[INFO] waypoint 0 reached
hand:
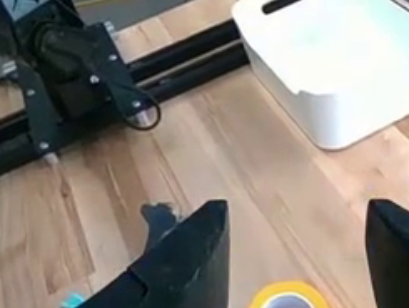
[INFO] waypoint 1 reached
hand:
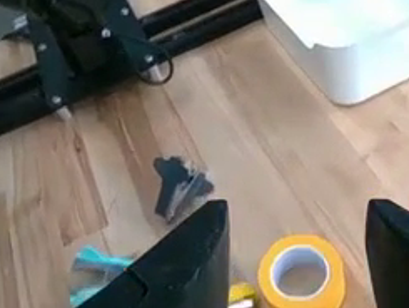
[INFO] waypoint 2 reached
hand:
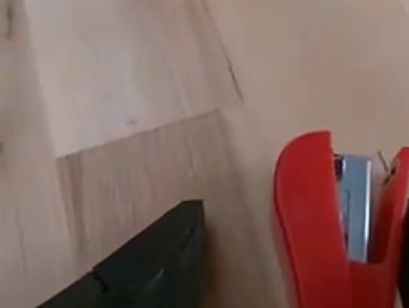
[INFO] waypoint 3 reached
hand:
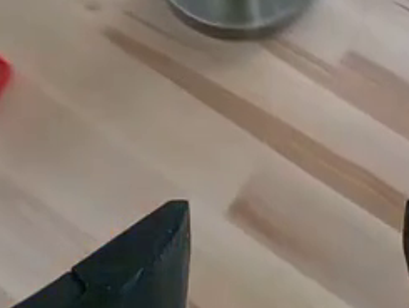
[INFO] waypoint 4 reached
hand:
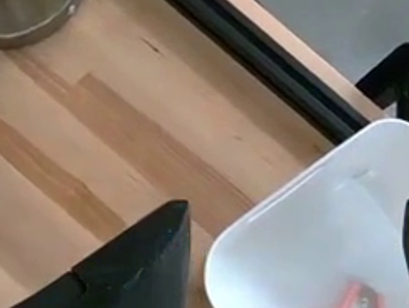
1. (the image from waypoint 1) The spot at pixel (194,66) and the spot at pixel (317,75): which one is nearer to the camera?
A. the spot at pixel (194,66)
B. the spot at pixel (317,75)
B
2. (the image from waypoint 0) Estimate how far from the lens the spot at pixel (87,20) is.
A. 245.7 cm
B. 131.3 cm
A
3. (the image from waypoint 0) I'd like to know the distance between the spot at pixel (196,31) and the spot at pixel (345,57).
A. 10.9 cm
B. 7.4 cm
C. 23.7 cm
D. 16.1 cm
C
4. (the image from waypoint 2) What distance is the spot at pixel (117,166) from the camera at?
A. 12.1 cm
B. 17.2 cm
A
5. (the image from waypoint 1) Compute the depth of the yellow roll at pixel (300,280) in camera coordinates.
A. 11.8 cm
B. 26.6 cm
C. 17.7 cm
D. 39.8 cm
D
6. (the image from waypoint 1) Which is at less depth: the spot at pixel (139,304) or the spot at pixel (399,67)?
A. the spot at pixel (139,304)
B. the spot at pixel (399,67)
A
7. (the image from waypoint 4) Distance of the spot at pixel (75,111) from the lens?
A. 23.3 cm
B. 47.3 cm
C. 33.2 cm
C
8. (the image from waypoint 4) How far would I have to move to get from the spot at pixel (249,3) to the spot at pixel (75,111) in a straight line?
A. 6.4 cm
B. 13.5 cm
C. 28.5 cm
B
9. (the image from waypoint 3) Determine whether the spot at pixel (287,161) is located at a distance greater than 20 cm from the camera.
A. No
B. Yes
B
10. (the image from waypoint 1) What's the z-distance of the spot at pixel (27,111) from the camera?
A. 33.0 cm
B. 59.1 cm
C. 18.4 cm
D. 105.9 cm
B
